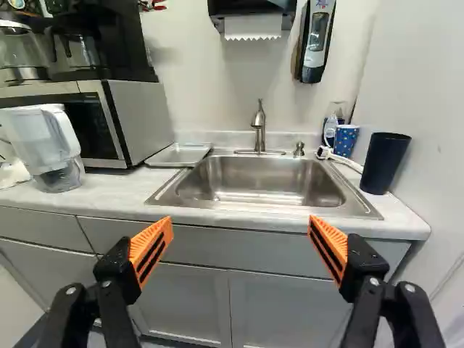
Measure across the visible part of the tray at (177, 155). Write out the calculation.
Real size ≈ 23.5 cm
Opposite edges: (153, 155), (205, 155)
Size in pixels = 205 − 153 = 52 px
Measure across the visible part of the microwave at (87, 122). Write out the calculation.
Real size ≈ 30.6 cm
Opposite edges: (87, 80), (87, 166)
Size in pixels = 166 − 80 = 86 px
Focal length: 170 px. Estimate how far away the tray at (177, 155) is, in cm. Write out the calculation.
Distance from the camera = focal length × real size ÷ size in pixels = 170 × 23.5 ÷ 52 = 76.8 cm
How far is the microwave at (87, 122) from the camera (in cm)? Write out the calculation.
Distance from the camera = focal length × real size ÷ size in pixels = 170 × 30.6 ÷ 86 = 60.5 cm
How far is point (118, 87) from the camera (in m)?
0.564
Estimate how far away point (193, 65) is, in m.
0.825
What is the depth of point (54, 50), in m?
0.566
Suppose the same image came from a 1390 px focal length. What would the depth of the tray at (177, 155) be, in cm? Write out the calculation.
Distance from the camera = focal length × real size ÷ size in pixels = 1390 × 23.5 ÷ 52 = 628.2 cm
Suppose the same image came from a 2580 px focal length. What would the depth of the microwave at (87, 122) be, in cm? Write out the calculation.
Distance from the camera = focal length × real size ÷ size in pixels = 2580 × 30.6 ÷ 86 = 918.0 cm
